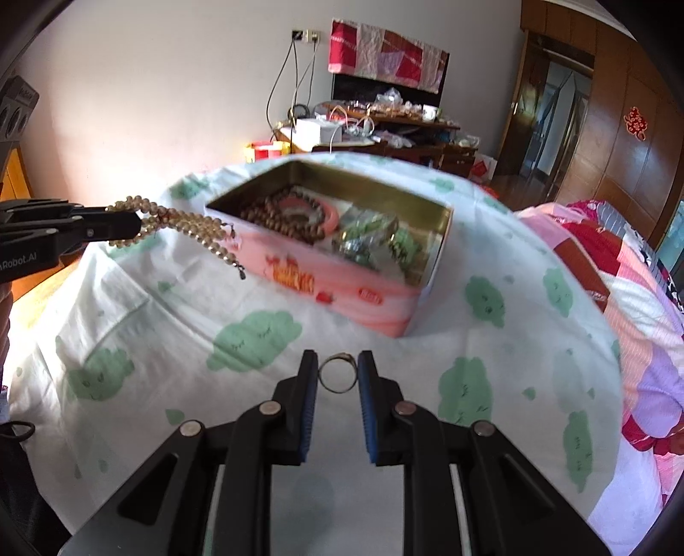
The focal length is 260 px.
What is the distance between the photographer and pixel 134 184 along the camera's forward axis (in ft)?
3.572

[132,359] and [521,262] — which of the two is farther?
[521,262]

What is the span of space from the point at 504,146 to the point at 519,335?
3.286 m

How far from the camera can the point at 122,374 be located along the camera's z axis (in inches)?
4.97

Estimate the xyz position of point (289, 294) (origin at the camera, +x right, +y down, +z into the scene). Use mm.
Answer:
(-34, 3, 200)

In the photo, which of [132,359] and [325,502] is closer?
[325,502]

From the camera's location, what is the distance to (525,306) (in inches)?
8.14

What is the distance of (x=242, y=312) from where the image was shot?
185 millimetres

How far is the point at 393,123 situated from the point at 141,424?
1.691 meters

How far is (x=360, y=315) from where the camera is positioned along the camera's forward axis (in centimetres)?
18.2

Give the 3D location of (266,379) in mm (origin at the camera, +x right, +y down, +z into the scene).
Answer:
(-41, 54, 152)

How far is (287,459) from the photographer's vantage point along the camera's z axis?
0.064 m

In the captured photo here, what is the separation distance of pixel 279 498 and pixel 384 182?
286 millimetres

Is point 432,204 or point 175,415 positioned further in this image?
point 432,204

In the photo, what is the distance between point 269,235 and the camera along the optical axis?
177 mm

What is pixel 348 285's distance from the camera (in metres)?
0.170

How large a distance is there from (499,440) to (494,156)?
3357 mm

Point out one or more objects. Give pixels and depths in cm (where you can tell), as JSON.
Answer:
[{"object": "rectangular pink tin", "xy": [342, 291], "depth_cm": 17.6}, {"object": "strand", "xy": [187, 225]}, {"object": "tablecloth", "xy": [170, 326], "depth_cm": 16.5}, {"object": "thin metal ring", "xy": [338, 373]}]
